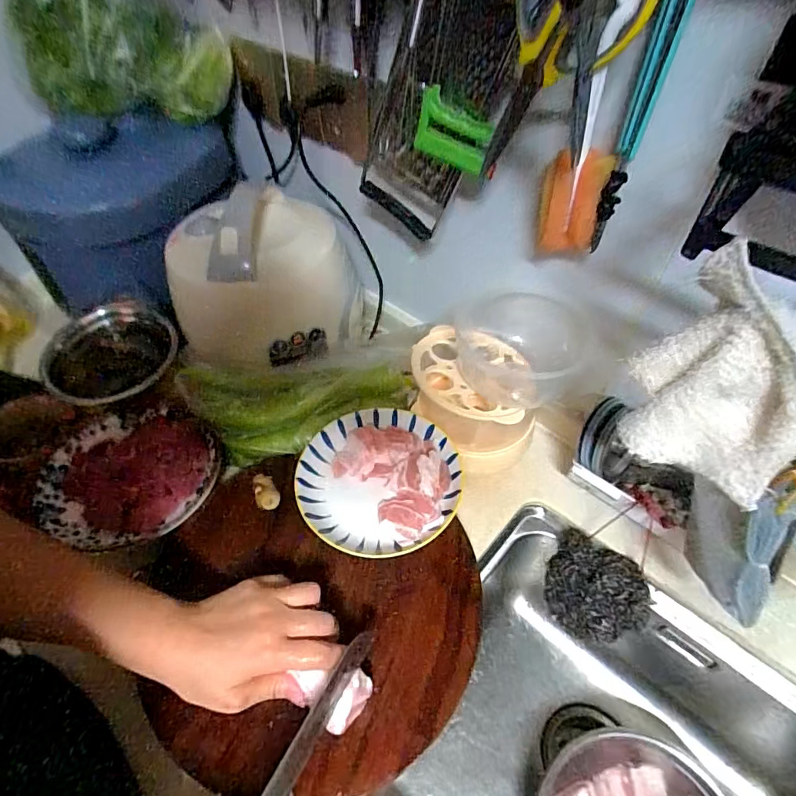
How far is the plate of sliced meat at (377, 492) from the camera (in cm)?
52.3
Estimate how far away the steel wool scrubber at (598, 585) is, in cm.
51.8
